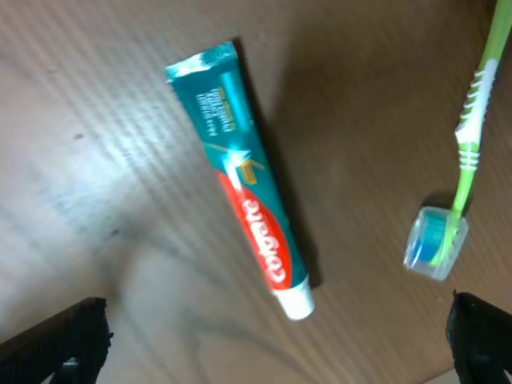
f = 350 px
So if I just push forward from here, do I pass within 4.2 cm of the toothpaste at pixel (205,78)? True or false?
False.

